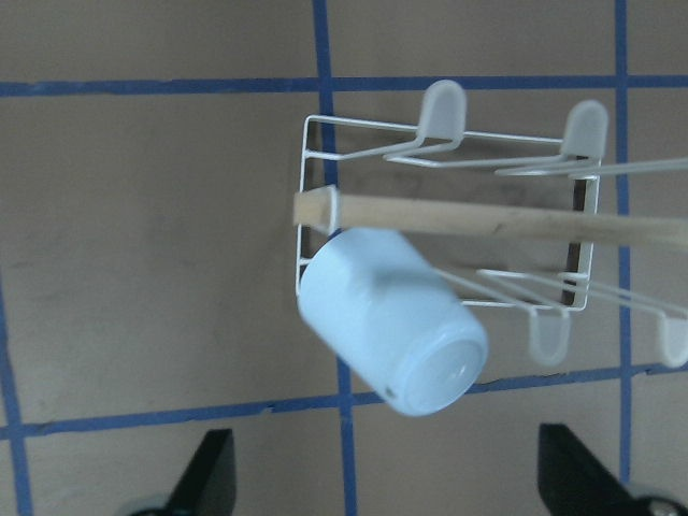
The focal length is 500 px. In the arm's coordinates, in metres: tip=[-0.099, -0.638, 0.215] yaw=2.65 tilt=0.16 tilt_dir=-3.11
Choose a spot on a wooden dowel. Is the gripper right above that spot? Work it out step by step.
Wooden dowel: pixel (412, 215)
Going straight down, the gripper lands at: (343, 366)
Gap right in the picture: about 0.022 m
Gap up in the picture: about 0.073 m
Picture right, in the arm's axes = (cos(yaw), sin(yaw)) = (cos(2.65), sin(2.65)) = (-0.882, 0.472)
Picture up, in the arm's axes = (-sin(yaw), cos(yaw)) = (-0.472, -0.882)
Move = gap right * picture right + gap up * picture up = 0.022 * (-0.882, 0.472) + 0.073 * (-0.472, -0.882) = (-0.054, -0.054) m
New position = tip + move = (-0.099, -0.638) + (-0.054, -0.054) = (-0.153, -0.692) m
Distance to move = sqrt((-0.054)^2 + (-0.054)^2) = 0.076 m
Lined up (within 0.02 m)? 0.076 >= 0.02, so no
